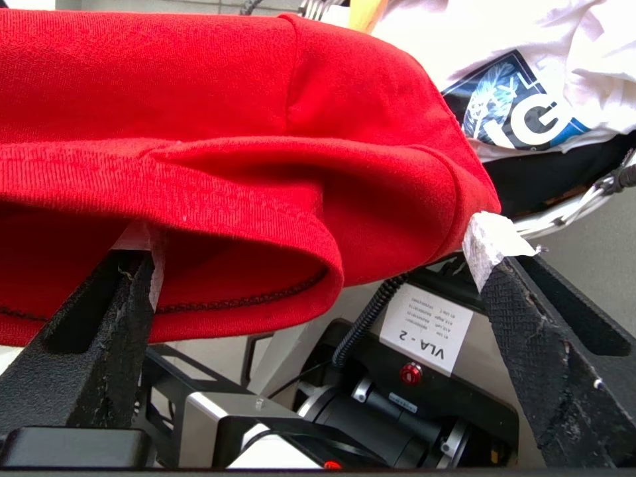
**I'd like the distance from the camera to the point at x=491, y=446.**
53.3 cm

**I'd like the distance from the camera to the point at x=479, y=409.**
52.8 cm

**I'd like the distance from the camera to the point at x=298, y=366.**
66.9 cm

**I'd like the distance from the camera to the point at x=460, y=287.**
53.6 cm

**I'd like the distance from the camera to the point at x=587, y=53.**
32.4 cm

